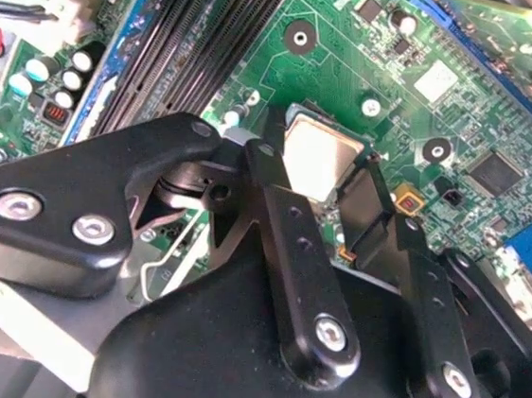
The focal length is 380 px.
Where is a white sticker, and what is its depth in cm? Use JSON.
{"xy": [439, 78], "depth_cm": 14.4}
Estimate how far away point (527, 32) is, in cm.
7.1
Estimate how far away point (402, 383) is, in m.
0.074
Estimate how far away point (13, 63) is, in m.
0.144
